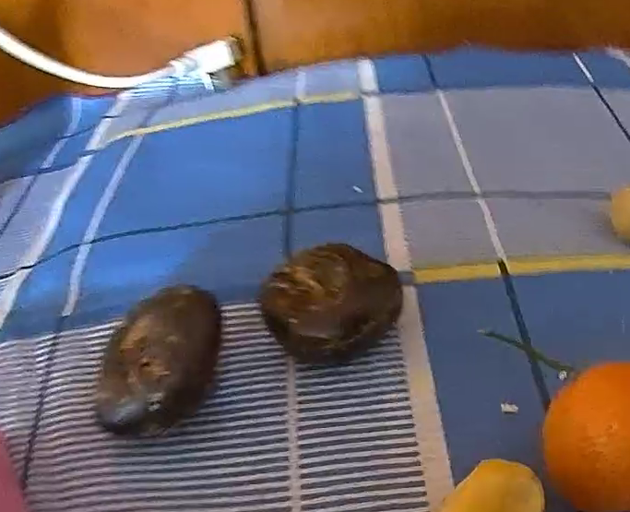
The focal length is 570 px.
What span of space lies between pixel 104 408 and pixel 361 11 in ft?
1.02

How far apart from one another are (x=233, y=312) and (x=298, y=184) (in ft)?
0.26

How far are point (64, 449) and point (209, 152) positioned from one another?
0.17 meters

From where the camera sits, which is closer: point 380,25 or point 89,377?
point 89,377

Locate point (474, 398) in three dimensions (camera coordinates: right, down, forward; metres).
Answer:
(0.047, 0.041, 0.157)

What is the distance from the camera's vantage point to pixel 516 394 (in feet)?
0.51

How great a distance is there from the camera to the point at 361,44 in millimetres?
384

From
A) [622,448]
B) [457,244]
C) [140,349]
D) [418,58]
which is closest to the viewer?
[622,448]

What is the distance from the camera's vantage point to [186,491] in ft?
0.49

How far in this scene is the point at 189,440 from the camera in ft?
0.53

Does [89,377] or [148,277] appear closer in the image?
[89,377]

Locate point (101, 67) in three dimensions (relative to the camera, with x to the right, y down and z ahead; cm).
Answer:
(-15.9, -14.5, 38.1)

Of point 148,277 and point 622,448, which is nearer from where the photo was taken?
point 622,448

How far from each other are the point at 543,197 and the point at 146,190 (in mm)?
183

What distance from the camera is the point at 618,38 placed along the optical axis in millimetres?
368

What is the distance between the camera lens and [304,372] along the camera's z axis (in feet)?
0.57

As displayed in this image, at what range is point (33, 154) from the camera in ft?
1.19

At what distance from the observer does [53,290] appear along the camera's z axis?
22.8 cm

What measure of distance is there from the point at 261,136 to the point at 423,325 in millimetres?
155

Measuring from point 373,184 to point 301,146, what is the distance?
0.173 feet

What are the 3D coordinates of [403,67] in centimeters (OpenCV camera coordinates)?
(4.8, -11.9, 33.9)

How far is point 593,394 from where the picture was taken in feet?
0.38

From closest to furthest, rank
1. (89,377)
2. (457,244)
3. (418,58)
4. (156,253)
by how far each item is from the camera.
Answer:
1. (89,377)
2. (457,244)
3. (156,253)
4. (418,58)
